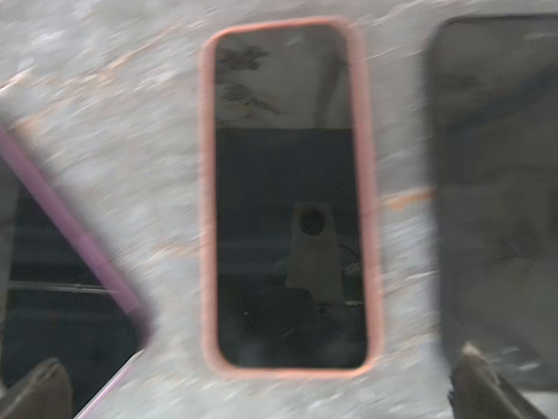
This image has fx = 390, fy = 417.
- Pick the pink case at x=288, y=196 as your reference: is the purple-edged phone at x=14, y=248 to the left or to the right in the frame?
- left
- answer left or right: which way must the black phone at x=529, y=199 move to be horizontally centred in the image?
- left
